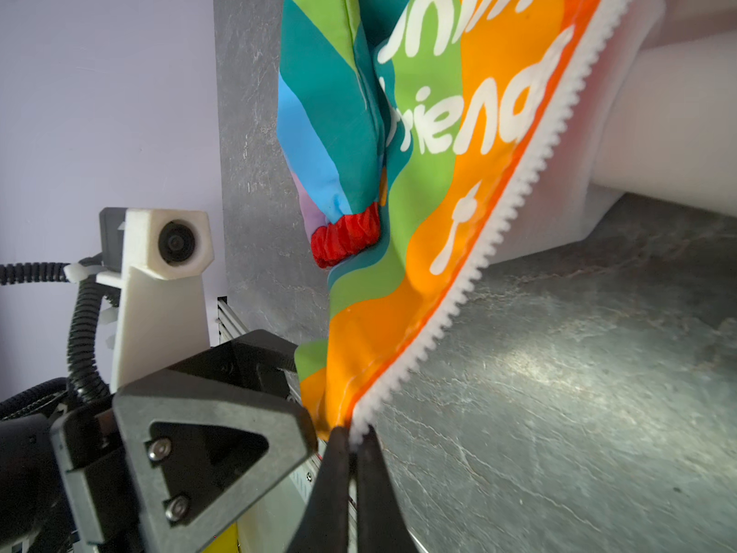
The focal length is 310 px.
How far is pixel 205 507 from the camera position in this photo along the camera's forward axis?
114mm

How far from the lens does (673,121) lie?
90 mm

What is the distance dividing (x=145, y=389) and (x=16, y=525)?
99 millimetres

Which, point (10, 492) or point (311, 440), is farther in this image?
point (10, 492)

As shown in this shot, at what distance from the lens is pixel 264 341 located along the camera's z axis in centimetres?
16.6

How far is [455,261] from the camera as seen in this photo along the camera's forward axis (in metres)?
0.100

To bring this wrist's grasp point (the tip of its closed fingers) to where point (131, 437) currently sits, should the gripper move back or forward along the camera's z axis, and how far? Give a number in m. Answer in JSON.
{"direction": "forward", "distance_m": 0.018}

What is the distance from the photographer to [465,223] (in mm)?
103

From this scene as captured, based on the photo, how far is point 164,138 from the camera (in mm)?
554

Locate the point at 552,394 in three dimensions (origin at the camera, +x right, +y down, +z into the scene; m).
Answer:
(0.086, 0.052, 0.154)

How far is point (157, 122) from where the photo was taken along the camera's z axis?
54.2cm

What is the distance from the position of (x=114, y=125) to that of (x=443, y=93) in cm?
63.1

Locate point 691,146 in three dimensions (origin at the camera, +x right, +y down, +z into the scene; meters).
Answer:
(0.086, -0.033, 0.088)

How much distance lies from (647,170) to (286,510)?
12.8cm

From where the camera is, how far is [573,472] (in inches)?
5.93

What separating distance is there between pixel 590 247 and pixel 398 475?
0.207m

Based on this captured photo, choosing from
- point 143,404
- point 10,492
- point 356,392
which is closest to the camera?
point 356,392

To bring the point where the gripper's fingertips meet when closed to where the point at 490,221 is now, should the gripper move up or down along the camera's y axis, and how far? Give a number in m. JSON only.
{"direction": "up", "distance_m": 0.063}

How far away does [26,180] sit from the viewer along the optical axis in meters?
0.456

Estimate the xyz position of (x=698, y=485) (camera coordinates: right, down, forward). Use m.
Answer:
(0.116, 0.069, 0.119)

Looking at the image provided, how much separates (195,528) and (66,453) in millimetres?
56

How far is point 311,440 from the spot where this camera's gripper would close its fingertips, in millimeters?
15

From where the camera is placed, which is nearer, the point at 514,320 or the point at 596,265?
the point at 596,265

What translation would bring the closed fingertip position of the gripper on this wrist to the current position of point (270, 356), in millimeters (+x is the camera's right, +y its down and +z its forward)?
(-43, -10, 59)

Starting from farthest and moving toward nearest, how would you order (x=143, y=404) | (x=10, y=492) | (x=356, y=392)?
(x=10, y=492) → (x=143, y=404) → (x=356, y=392)

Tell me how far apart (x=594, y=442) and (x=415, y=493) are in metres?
0.140

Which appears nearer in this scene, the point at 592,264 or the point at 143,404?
the point at 143,404
